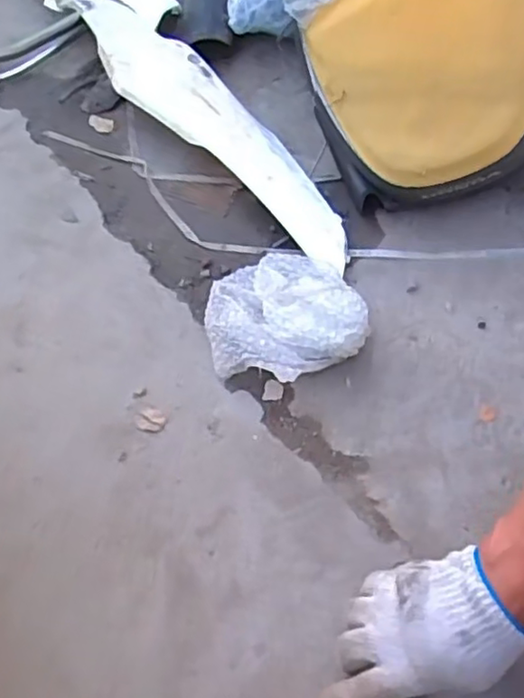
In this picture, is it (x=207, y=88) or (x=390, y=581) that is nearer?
(x=390, y=581)

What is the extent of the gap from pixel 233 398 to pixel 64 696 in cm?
30.0

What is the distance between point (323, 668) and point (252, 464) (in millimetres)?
194

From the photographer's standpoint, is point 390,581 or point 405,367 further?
point 405,367

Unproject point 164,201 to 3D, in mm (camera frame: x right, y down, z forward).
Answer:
(-129, -201, 871)

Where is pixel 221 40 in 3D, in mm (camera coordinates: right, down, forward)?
(-61, -479, 966)

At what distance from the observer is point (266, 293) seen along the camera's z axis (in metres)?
0.721

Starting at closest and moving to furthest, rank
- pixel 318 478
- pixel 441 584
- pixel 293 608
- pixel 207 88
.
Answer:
1. pixel 441 584
2. pixel 293 608
3. pixel 318 478
4. pixel 207 88

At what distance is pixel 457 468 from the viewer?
0.638 metres

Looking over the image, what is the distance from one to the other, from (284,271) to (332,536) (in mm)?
294

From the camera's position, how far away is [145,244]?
84.0 centimetres

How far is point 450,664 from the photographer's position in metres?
0.475

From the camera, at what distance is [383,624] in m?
0.512

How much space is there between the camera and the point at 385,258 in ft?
2.568

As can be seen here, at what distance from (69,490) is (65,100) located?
2.038 ft

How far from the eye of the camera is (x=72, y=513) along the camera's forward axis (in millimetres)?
660

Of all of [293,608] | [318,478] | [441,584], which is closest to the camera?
[441,584]

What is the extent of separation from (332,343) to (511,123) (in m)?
0.312

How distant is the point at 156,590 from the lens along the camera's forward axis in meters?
0.614

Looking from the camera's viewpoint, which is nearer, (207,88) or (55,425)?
(55,425)

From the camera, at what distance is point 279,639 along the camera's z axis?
582mm

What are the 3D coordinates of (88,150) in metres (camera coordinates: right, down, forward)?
(-0.250, -0.292, 0.942)

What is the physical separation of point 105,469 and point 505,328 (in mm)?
460
